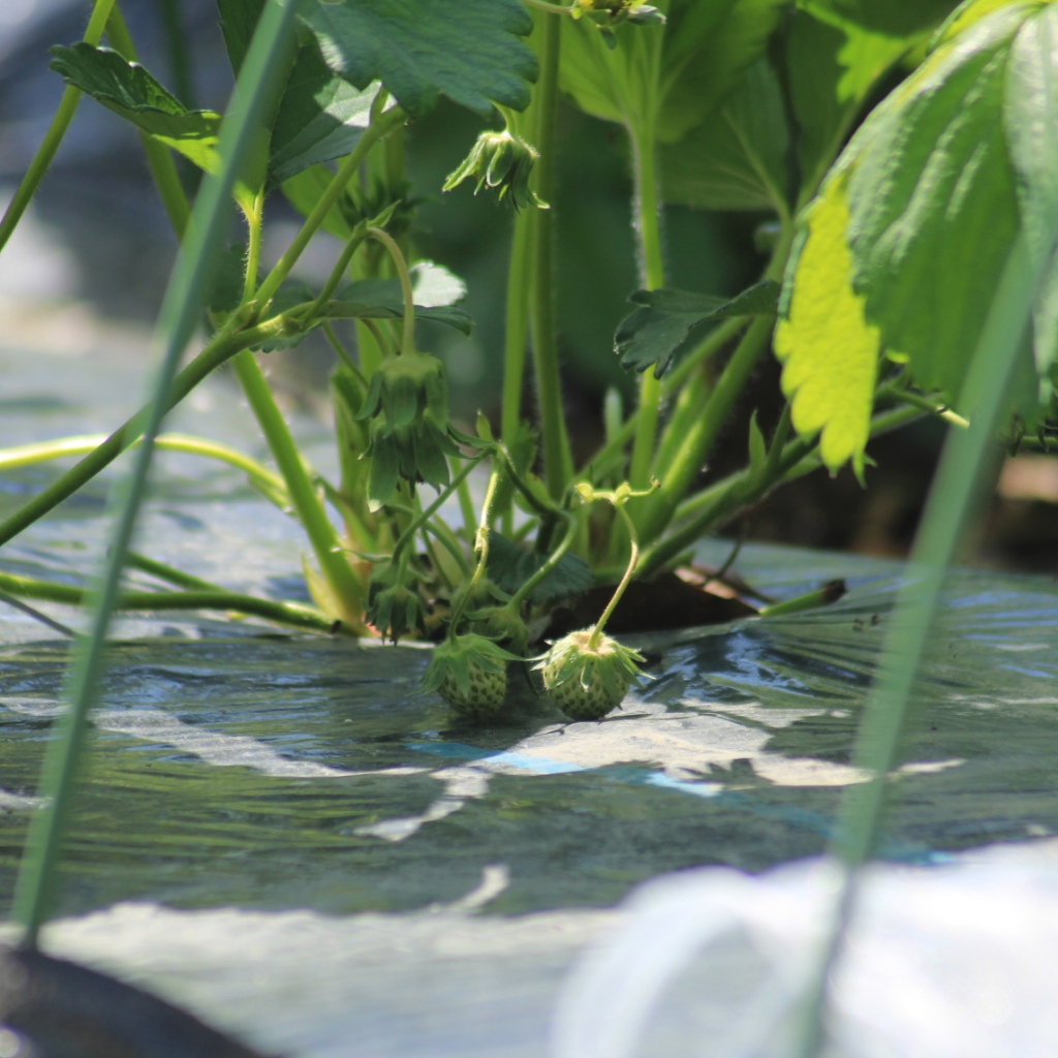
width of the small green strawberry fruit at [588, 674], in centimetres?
1.7 centimetres
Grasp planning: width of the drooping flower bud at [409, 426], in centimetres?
2.2 centimetres
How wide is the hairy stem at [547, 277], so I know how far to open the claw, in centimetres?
0.4 centimetres
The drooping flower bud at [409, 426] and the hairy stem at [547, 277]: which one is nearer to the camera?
the drooping flower bud
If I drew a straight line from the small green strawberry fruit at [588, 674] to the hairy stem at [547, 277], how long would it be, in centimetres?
11.6 centimetres
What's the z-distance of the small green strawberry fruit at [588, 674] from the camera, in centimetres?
33.0 centimetres
